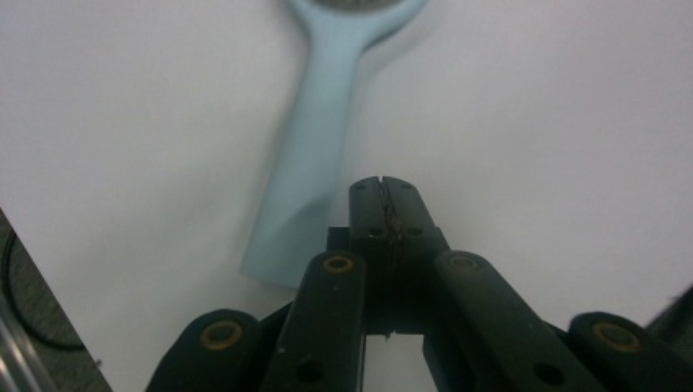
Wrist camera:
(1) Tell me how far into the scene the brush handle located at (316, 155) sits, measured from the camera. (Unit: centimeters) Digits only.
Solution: 14.3
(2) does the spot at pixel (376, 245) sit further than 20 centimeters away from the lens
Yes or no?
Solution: no
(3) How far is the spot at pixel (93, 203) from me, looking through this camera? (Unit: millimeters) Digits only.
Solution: 162
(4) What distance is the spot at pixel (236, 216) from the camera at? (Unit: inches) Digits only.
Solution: 6.2
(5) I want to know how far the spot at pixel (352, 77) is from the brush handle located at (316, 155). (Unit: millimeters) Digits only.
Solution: 41
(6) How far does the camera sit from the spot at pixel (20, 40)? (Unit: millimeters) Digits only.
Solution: 175
